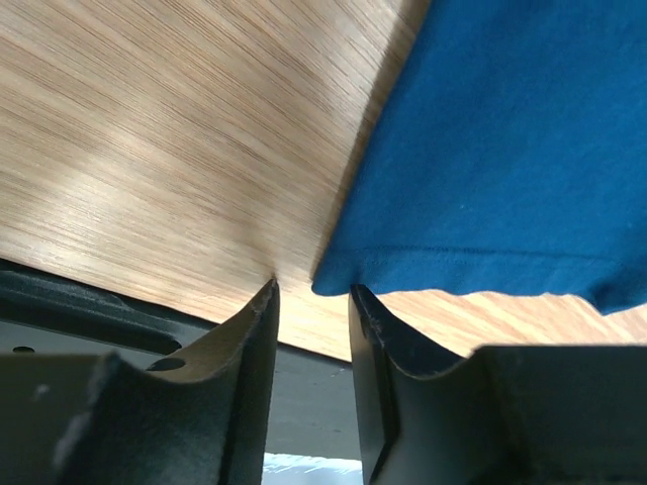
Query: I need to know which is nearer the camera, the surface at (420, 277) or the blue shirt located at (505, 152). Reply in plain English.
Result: Comparing how far the surface at (420, 277) and the blue shirt located at (505, 152) are from the camera, the nearer is the blue shirt located at (505, 152).
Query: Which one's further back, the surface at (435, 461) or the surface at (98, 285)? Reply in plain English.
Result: From the camera's viewpoint, the farther of the surface at (435, 461) and the surface at (98, 285) is the surface at (98, 285).
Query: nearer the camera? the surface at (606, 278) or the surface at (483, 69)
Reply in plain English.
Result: When the surface at (606, 278) and the surface at (483, 69) are compared by distance to the camera, the closer is the surface at (483, 69).
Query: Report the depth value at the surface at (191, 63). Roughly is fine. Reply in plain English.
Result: The camera is separated from the surface at (191, 63) by 0.09 m.
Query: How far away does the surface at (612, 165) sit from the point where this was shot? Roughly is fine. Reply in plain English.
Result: Along the camera's viewing axis, the surface at (612, 165) is 0.14 m out.
